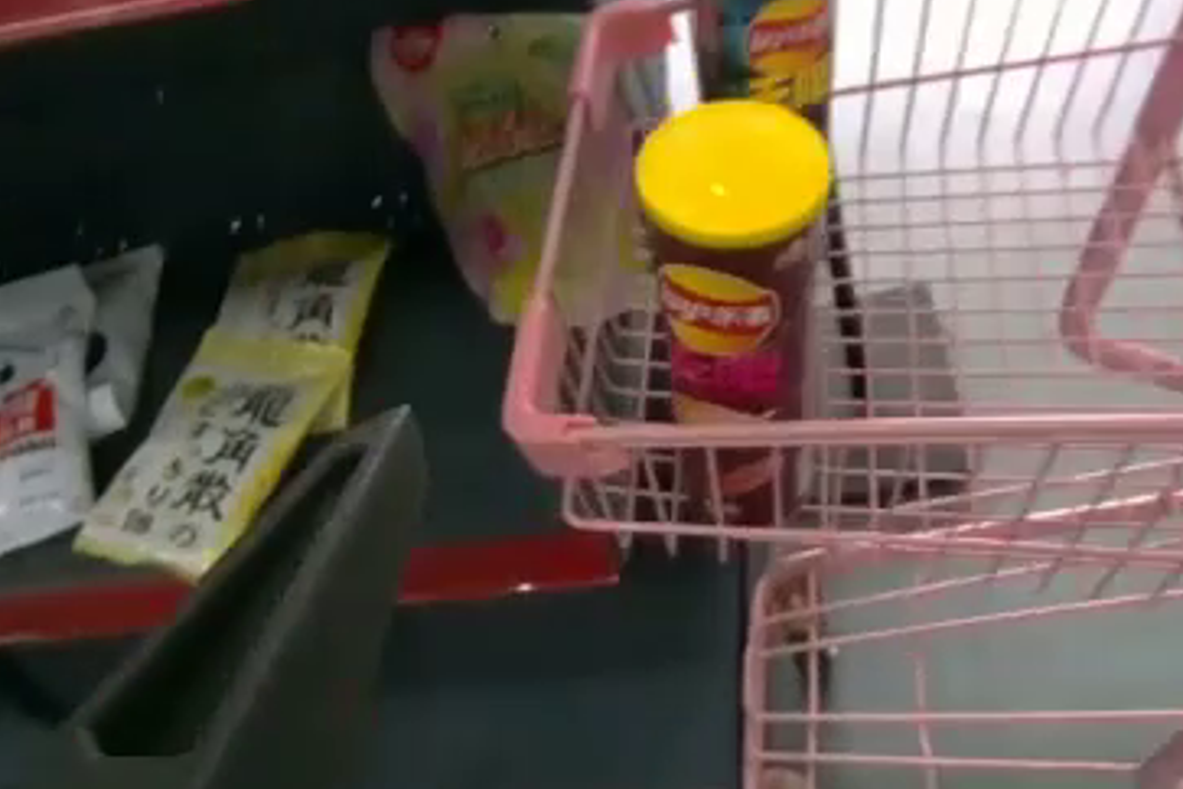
Input: Find the true width of the yellow lid near (x=731, y=167). Report lengths in millimeters.
Output: 67mm.
Input: The dark patterned can near (x=767, y=73) to the yellow lid near (x=731, y=167), how far in millimeters?
Output: 169mm.
Input: Which one is closer to the lens, the yellow lid near (x=731, y=167) or the dark patterned can near (x=767, y=73), in this image?
Output: The yellow lid.
